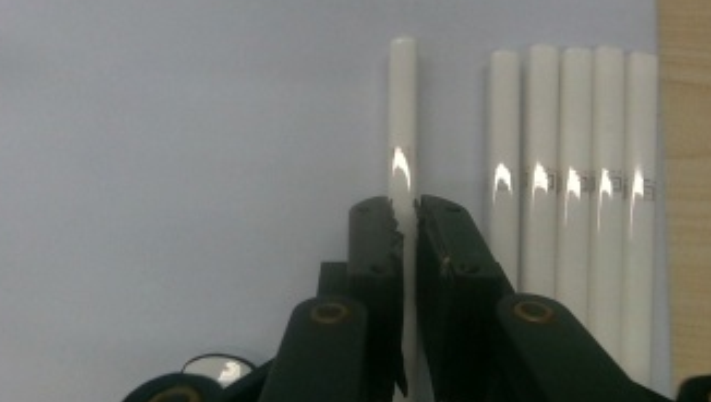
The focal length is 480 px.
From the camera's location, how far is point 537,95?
4.51 inches

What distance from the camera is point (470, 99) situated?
12.2cm

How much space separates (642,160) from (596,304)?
3.6 cm

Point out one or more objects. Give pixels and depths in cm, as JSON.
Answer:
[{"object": "white mat", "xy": [136, 158], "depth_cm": 12.3}, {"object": "single white chopstick", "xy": [400, 112], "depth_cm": 12.2}]

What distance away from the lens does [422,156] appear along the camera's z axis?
12.0 centimetres

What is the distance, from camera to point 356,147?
0.397 ft

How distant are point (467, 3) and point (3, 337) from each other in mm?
145

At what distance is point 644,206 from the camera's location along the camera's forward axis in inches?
4.28

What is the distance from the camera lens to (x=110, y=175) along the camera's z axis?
12.2cm

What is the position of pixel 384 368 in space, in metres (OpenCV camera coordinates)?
(0.005, 0.027, 0.078)

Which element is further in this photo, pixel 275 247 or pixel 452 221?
pixel 275 247

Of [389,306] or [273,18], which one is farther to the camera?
[273,18]

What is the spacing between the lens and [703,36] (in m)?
0.144

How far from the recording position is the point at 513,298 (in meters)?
0.072

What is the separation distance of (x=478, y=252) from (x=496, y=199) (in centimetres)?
3.6

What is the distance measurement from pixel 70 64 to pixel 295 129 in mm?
65

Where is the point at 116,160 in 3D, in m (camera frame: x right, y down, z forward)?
(-0.062, -0.010, 0.123)

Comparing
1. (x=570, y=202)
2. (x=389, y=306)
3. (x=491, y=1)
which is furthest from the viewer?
(x=491, y=1)
